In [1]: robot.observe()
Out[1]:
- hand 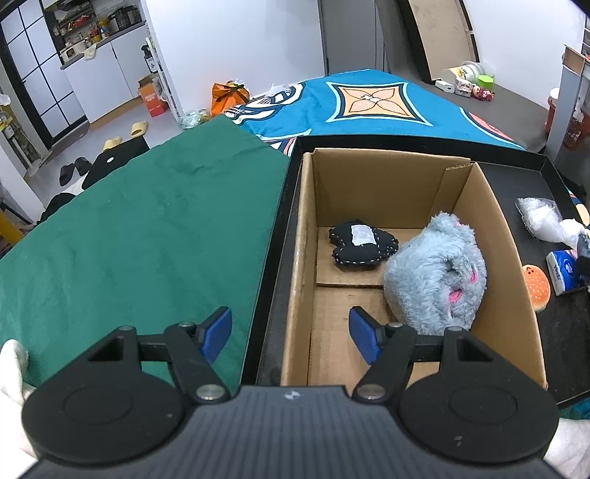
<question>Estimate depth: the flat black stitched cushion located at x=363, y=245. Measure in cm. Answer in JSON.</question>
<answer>{"estimate_cm": 24.0}</answer>
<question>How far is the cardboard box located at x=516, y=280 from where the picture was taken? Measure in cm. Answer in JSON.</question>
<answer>{"estimate_cm": 13.2}</answer>
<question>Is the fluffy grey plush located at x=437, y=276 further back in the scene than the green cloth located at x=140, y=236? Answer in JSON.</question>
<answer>{"estimate": false}</answer>
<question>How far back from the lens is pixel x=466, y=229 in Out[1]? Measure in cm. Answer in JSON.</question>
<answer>{"estimate_cm": 17.7}</answer>
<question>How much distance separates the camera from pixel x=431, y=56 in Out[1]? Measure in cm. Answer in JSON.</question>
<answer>{"estimate_cm": 55.6}</answer>
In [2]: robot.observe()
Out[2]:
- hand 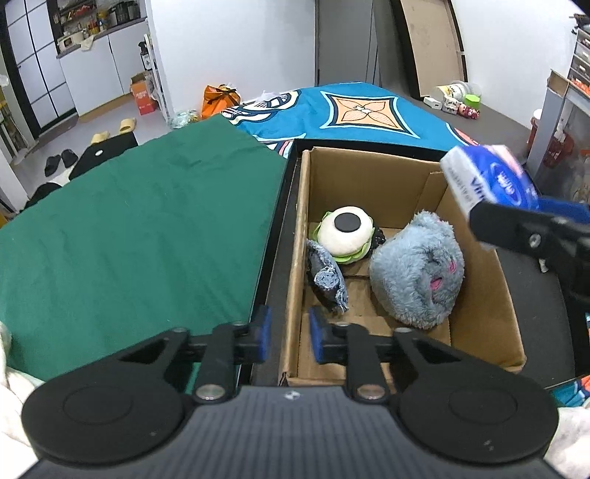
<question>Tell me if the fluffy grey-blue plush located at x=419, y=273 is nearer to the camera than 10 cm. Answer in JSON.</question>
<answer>{"estimate": false}</answer>
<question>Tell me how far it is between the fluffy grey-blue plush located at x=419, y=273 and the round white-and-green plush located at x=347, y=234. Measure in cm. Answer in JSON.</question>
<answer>{"estimate_cm": 7.1}</answer>
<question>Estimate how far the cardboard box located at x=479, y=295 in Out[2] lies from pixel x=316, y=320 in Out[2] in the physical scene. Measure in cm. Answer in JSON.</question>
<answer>{"estimate_cm": 15.2}</answer>
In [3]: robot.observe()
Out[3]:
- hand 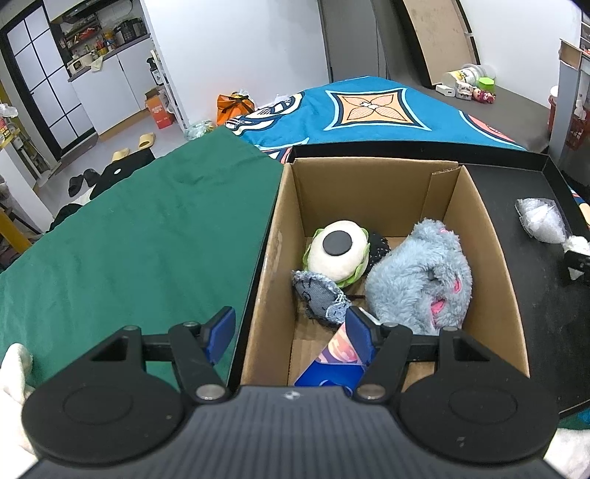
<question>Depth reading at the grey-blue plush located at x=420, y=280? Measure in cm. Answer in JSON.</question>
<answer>{"estimate_cm": 17.0}</answer>
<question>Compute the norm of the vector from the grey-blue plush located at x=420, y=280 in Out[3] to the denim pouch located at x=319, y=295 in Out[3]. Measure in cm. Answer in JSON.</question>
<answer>{"estimate_cm": 7.2}</answer>
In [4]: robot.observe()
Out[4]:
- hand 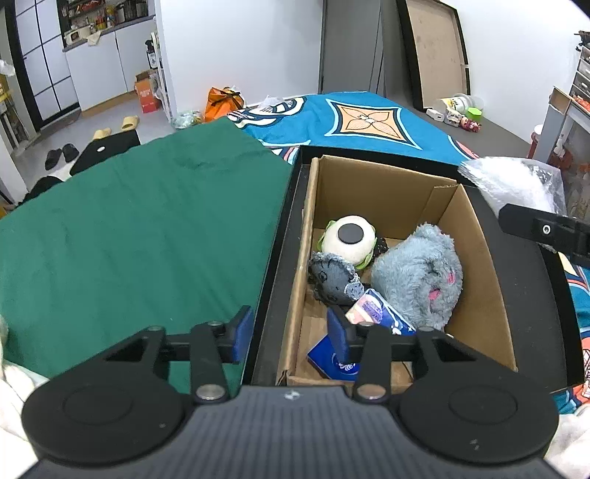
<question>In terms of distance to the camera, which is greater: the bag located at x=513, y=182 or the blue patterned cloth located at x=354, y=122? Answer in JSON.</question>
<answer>{"estimate": "blue patterned cloth"}</answer>
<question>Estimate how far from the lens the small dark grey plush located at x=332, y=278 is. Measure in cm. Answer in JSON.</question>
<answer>{"estimate_cm": 22.3}</answer>
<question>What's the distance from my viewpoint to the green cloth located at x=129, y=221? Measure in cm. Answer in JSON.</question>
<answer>{"estimate_cm": 34.8}</answer>
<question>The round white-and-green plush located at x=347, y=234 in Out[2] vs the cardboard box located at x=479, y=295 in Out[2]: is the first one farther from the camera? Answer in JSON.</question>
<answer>{"estimate": true}</answer>
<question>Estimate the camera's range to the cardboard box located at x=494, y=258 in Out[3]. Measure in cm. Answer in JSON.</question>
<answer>{"estimate_cm": 14.3}</answer>
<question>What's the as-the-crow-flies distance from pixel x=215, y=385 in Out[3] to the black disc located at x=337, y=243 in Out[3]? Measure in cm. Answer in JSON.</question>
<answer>{"estimate_cm": 17.0}</answer>
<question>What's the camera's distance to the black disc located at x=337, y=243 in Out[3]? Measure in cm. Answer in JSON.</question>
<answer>{"estimate_cm": 21.8}</answer>
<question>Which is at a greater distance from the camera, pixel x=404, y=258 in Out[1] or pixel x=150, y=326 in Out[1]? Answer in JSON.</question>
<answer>{"estimate": "pixel x=150, y=326 in Out[1]"}</answer>
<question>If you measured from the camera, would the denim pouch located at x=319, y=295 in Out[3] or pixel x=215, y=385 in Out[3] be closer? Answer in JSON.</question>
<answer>{"estimate": "pixel x=215, y=385 in Out[3]"}</answer>
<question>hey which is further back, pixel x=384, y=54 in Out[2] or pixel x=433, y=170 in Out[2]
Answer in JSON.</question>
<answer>{"estimate": "pixel x=384, y=54 in Out[2]"}</answer>
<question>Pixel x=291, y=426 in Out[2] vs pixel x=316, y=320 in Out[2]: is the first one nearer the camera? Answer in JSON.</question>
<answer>{"estimate": true}</answer>
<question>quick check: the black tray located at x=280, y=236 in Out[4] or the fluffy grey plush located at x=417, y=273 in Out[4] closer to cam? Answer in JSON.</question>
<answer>{"estimate": "fluffy grey plush"}</answer>
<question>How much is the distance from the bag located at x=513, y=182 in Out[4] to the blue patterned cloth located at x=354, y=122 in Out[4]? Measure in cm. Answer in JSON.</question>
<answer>{"estimate_cm": 45.5}</answer>
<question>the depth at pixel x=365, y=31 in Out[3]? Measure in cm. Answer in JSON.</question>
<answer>{"estimate_cm": 100.0}</answer>
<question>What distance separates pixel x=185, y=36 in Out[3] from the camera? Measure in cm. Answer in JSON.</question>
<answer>{"estimate_cm": 98.1}</answer>
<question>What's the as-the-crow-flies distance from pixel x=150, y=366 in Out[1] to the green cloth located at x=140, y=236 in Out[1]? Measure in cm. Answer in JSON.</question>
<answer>{"estimate_cm": 19.1}</answer>
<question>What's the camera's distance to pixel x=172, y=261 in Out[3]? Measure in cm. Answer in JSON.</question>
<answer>{"estimate_cm": 32.6}</answer>
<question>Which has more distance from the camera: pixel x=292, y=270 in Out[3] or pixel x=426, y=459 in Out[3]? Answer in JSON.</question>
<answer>{"estimate": "pixel x=292, y=270 in Out[3]"}</answer>
